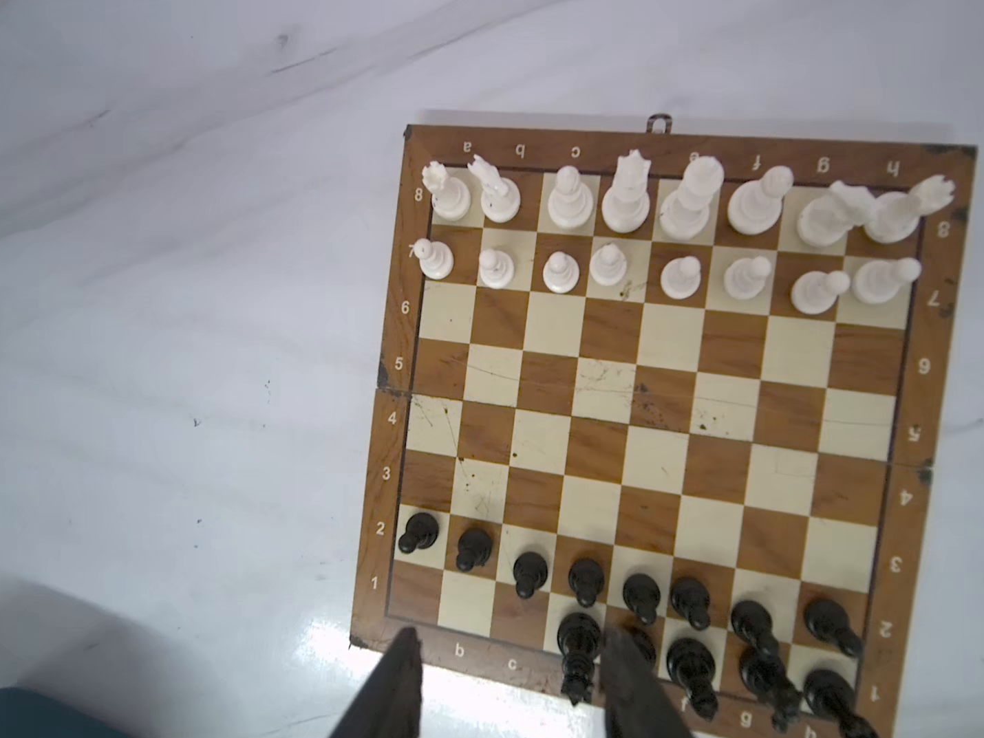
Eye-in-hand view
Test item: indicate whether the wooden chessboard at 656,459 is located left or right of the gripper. right
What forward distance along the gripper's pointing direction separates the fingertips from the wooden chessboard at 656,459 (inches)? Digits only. 4.2
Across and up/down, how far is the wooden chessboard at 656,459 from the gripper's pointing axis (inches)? right: 2.7, then down: 1.1
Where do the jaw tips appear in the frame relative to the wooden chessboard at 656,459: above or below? below
